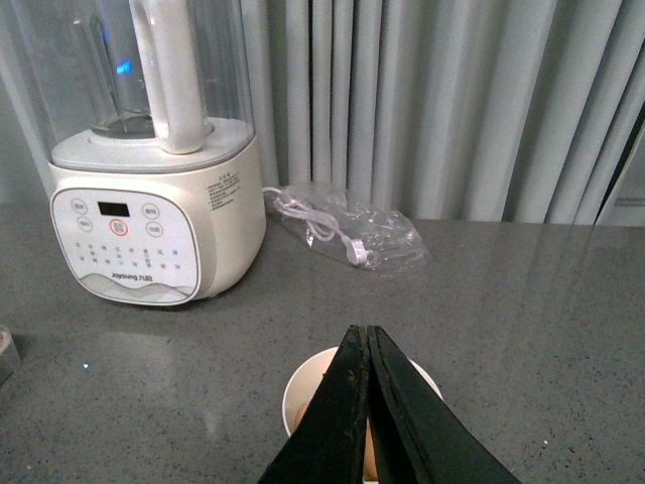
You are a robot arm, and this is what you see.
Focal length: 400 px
<question>Between the surface at x=263, y=415 and the surface at x=264, y=314, how much farther out is the latter?</question>
<answer>4.4 in</answer>
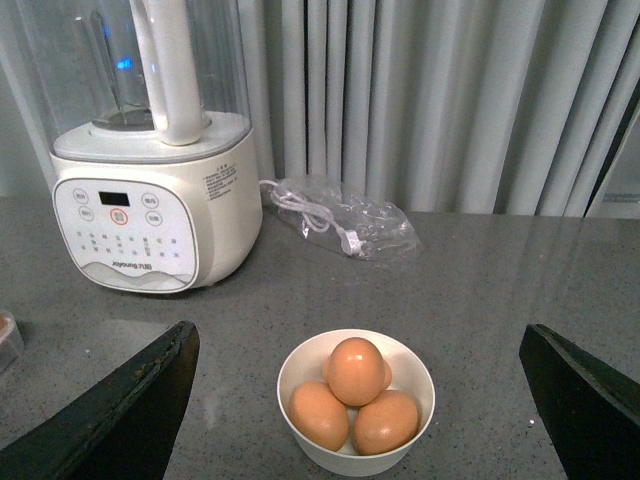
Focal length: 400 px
<question>Between the surface at x=509, y=376 and the surface at x=260, y=240, how much farther out is the latter?</question>
<answer>8.3 in</answer>
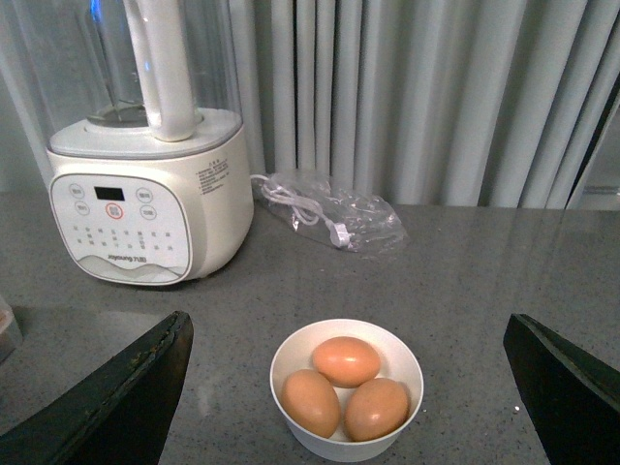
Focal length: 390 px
<question>Between the surface at x=118, y=296 and the surface at x=507, y=52, how much farther out is the latter?</question>
<answer>3.4 in</answer>
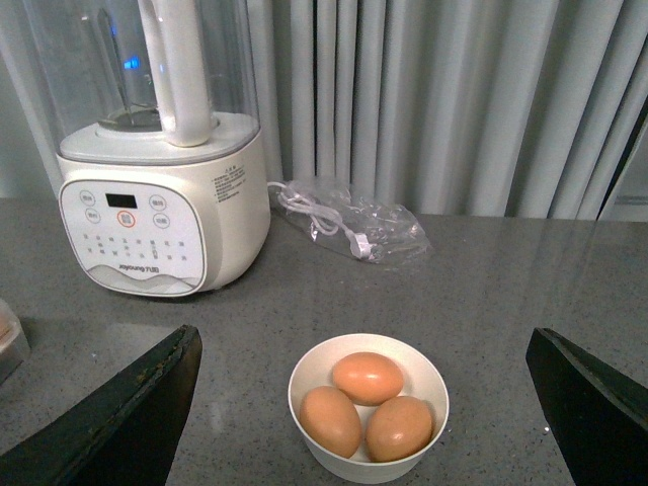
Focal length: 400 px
<question>Between the surface at x=481, y=405 and the surface at x=610, y=301, how much farther out is the latter?</question>
<answer>5.0 in</answer>
